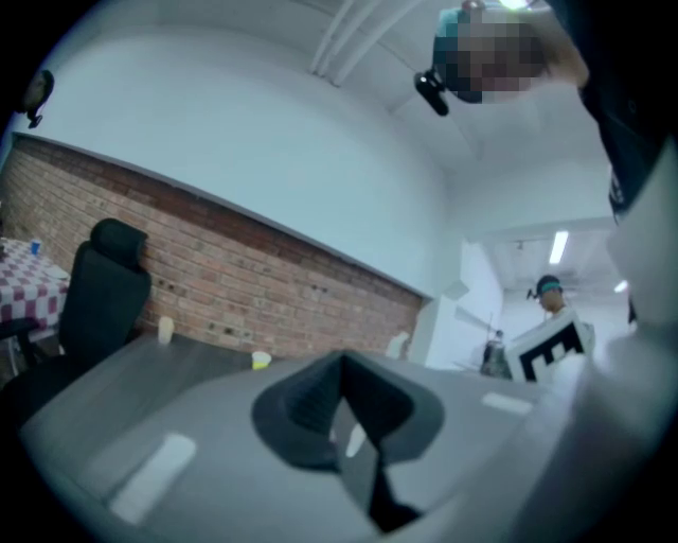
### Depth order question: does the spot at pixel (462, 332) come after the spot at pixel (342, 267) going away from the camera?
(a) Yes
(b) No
a

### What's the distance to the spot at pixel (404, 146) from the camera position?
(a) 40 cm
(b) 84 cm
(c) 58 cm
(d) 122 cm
d

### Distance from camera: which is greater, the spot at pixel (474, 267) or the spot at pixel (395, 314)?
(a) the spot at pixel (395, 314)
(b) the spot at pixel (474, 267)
b

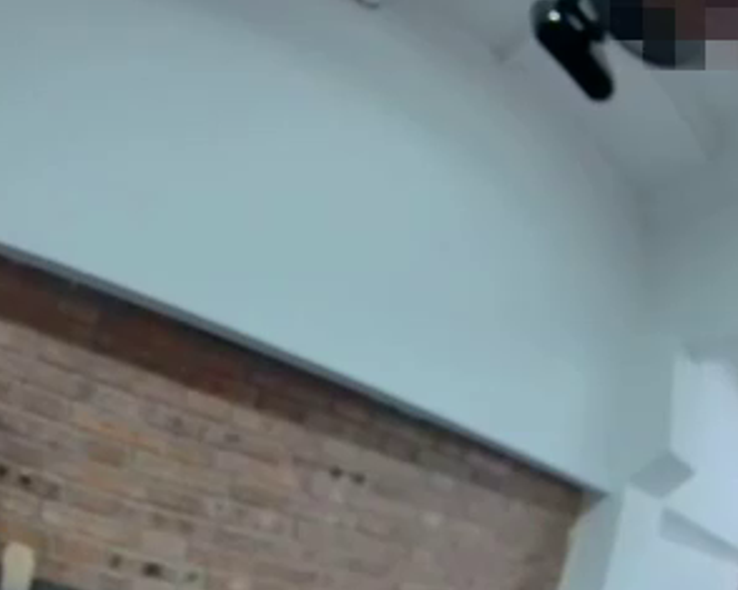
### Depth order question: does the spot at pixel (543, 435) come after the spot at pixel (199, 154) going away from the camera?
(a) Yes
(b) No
a

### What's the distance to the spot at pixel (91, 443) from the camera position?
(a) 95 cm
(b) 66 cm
b

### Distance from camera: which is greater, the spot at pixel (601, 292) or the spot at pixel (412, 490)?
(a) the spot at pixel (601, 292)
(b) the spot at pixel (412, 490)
a

